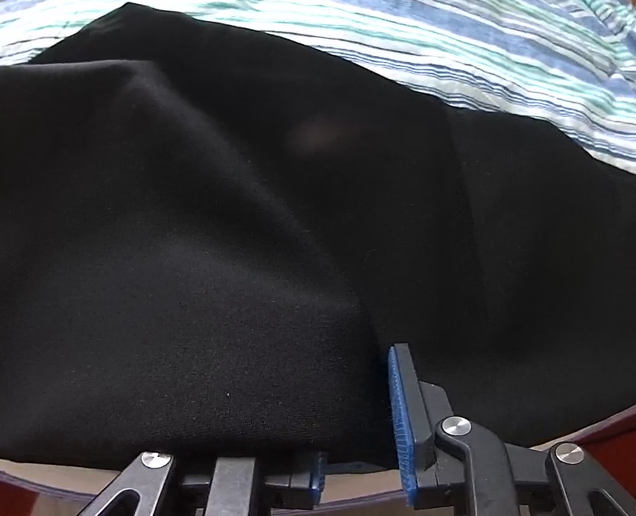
Compare the depth of the surface at (225,109) and the surface at (314,250); which is closer to the camera? Answer in a sentence.
The surface at (314,250) is nearer.
Compare the depth of the surface at (219,110) and the surface at (500,78); which is closer to the camera? Answer in a sentence.
The surface at (219,110) is nearer.
Compare the depth of the surface at (242,178) and the surface at (253,363); which is closer to the camera? Answer in a sentence.
The surface at (253,363) is nearer.
What's the z-distance of the surface at (335,368) from the camera? Tell me briefly.
Approximately 3.9 inches.
Next, the distance between the surface at (314,250) and the surface at (500,78). Tell me briefly.
~9.4 inches
Estimate the distance that separates the surface at (242,178) and the surface at (219,110). Tell me briefly.
Looks like 2.1 inches.
how far apart the surface at (253,363) and the surface at (225,109)
Answer in a sentence.
I get 5.2 inches.
